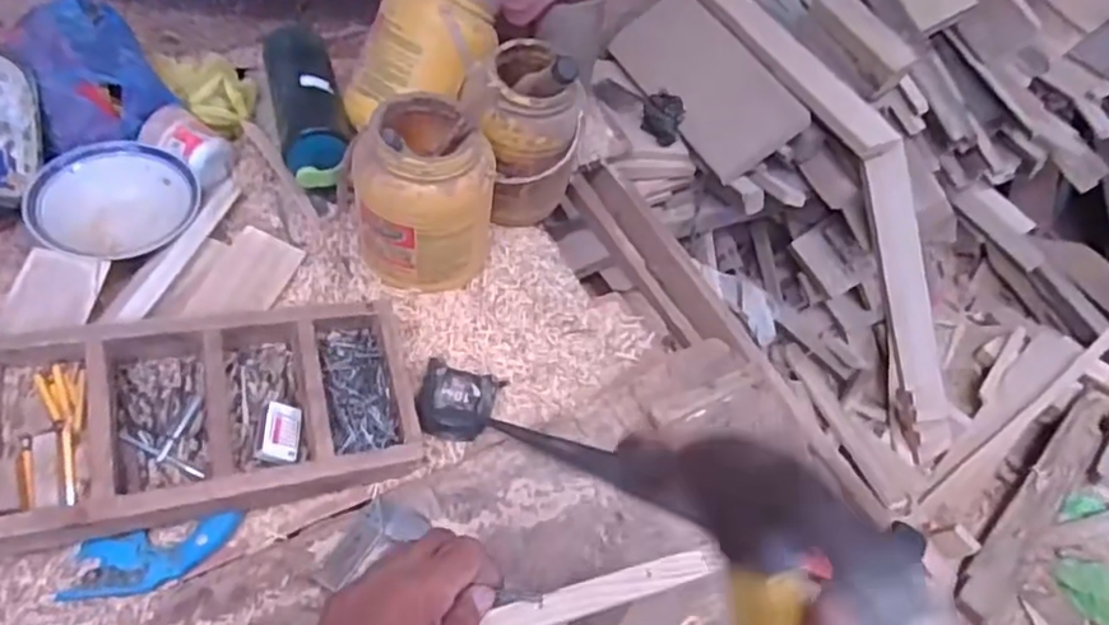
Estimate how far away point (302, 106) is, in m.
0.903
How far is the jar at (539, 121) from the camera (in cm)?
92.0
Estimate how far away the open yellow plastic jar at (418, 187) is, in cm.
84.5
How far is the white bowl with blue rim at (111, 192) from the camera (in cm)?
80.8
